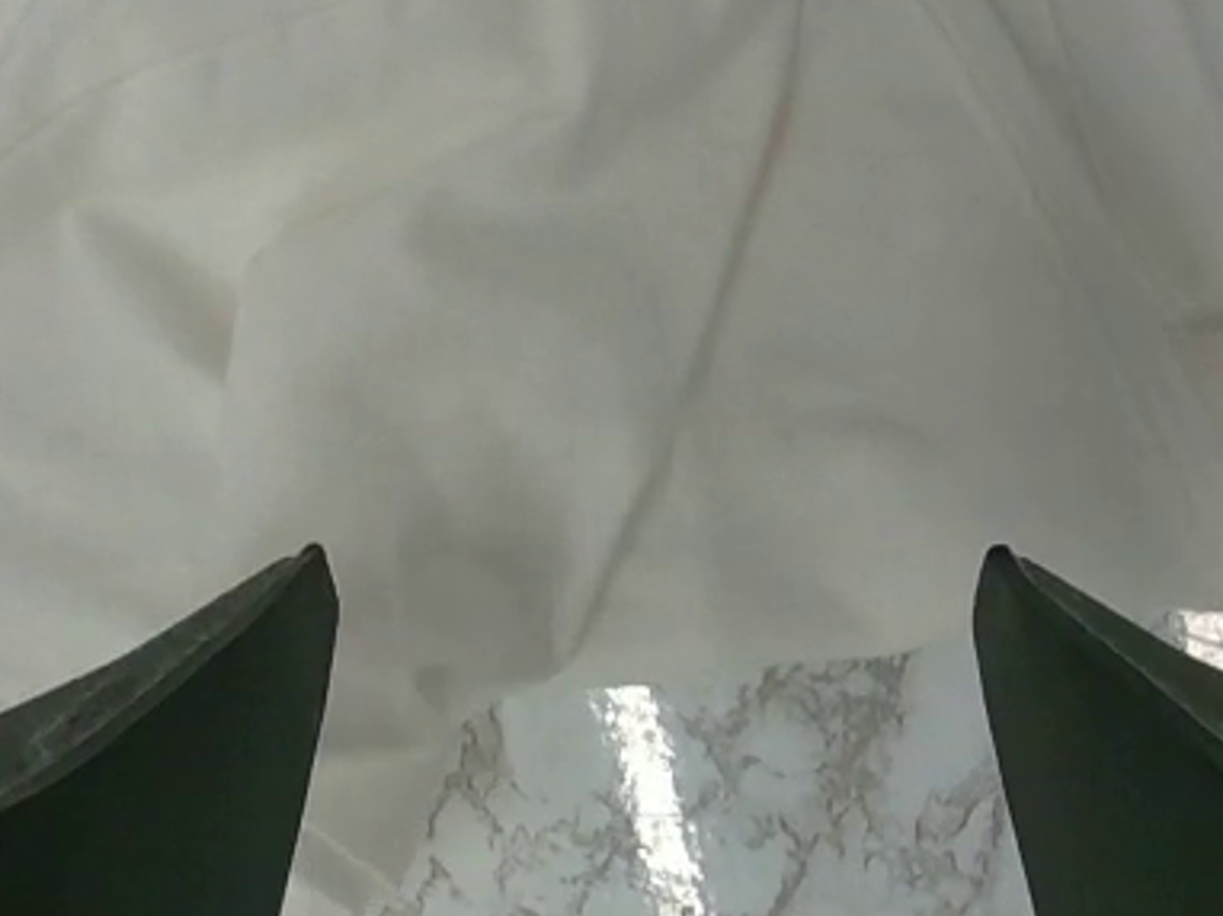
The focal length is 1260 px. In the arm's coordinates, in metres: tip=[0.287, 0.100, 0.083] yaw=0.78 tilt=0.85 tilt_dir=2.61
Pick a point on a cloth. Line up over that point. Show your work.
Cloth: pixel (421, 107)
Going straight down, the gripper lands at: (773, 511)
Gap right in the picture ≈ -0.064 m
Gap up in the picture ≈ 0.073 m
Picture right, in the arm's axes = (cos(yaw), sin(yaw)) = (cos(0.78), sin(0.78)) = (0.711, 0.703)
Picture up, in the arm's axes = (-sin(yaw), cos(yaw)) = (-0.703, 0.711)
Move = gap right · picture right + gap up · picture up = -0.064 · (0.711, 0.703) + 0.073 · (-0.703, 0.711) = (-0.097, 0.007) m
Goal = tip + move = (0.287, 0.100) + (-0.097, 0.007) = (0.190, 0.107) m
Distance to move = √((-0.097)² + 0.007²) = 0.097 m
Lined up before the move (within 0.02 m)? 0.097 ≥ 0.02, so no
